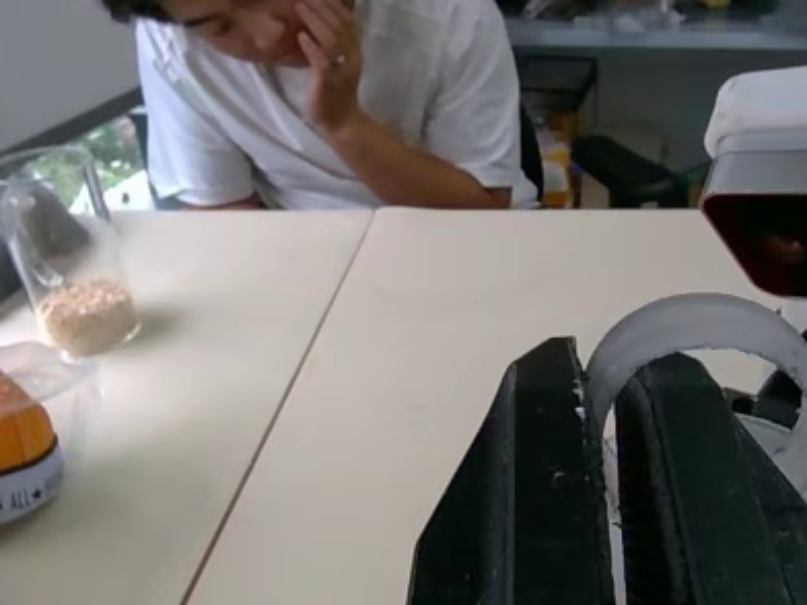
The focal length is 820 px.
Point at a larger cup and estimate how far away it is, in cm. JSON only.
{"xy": [46, 192], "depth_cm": 48.3}
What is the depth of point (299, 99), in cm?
96.0
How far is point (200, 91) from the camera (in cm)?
94.0
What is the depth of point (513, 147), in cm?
102.7
